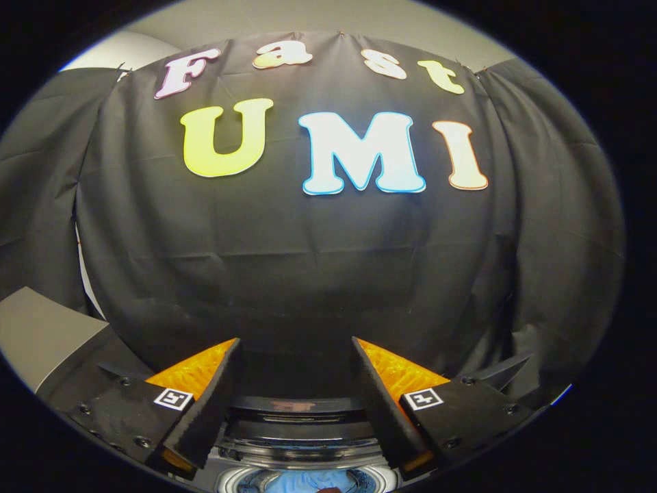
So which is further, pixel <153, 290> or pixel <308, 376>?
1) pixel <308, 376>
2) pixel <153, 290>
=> 1)
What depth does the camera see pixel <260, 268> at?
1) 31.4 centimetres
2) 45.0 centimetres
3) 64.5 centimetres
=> 3)
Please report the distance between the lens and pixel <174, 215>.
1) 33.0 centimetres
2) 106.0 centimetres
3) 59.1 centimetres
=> 3)
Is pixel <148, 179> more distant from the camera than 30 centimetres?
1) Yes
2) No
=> 1)
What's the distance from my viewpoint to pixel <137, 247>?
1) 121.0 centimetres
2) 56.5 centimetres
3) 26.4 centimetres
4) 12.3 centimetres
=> 2)
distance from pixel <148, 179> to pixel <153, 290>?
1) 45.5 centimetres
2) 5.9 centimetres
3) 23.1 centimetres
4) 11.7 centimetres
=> 1)
